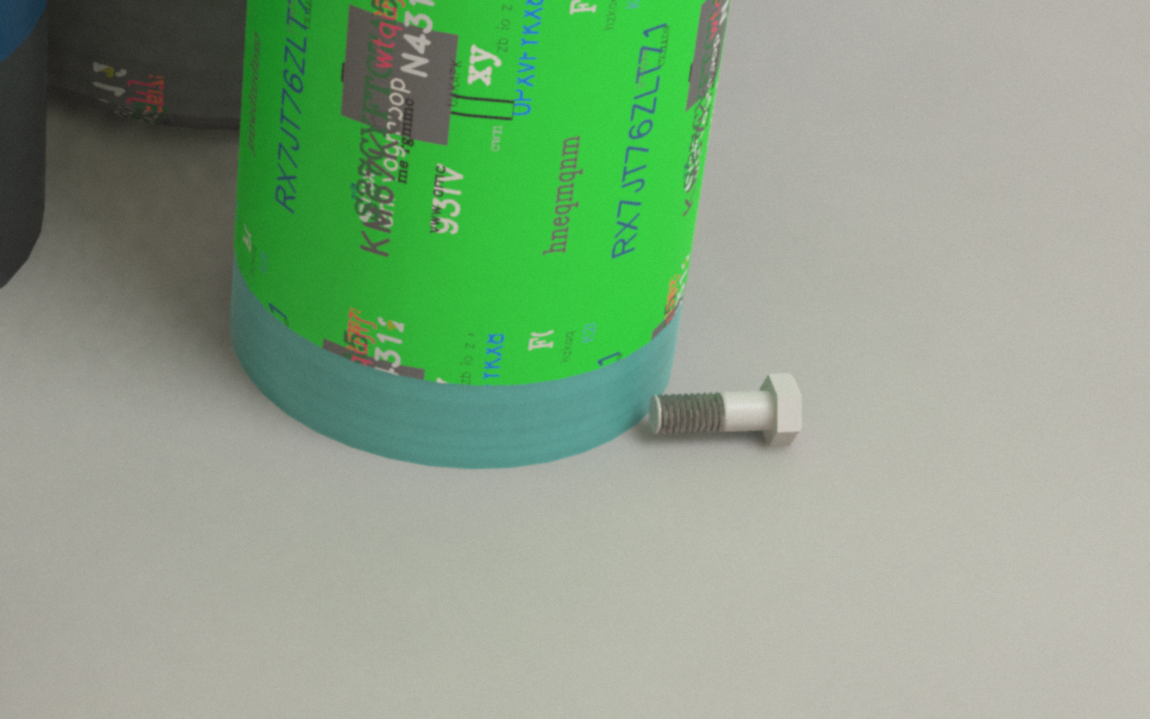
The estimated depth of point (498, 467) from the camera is 461 millimetres.
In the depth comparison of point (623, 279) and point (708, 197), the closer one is point (623, 279).
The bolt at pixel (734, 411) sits 468 millimetres from the camera.
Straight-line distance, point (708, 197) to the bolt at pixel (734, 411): 69 millimetres.
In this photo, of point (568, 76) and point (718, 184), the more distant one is point (718, 184).
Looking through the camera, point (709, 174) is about 534 millimetres away.
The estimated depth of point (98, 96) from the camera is 520 millimetres.
